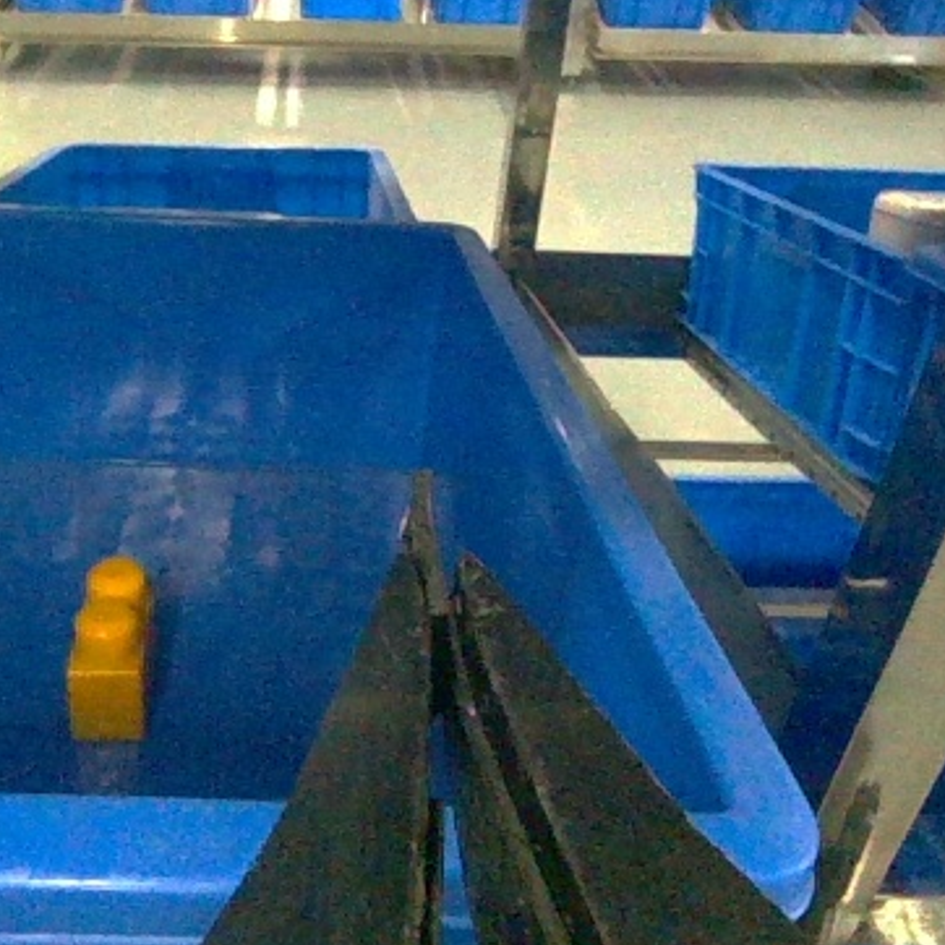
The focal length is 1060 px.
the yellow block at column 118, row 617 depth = 45.3 centimetres
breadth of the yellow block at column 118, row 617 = 3.1 centimetres
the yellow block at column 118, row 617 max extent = 8.0 centimetres
